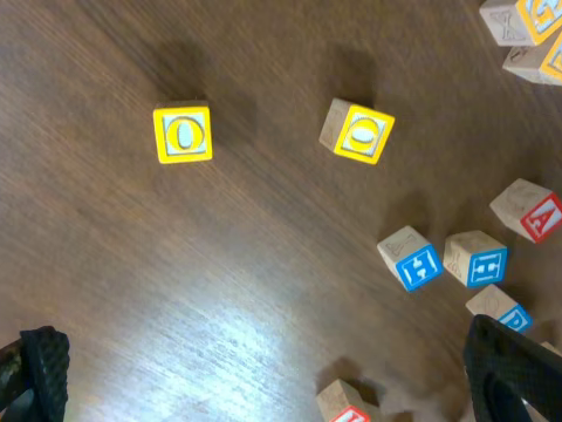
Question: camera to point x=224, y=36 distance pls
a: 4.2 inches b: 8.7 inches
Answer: b: 8.7 inches

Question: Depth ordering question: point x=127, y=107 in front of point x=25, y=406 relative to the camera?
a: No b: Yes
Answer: a: No

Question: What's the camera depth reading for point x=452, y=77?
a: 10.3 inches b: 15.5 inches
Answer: a: 10.3 inches

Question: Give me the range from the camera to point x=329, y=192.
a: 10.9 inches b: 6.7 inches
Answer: a: 10.9 inches

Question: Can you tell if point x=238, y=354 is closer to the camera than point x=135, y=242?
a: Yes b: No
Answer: b: No

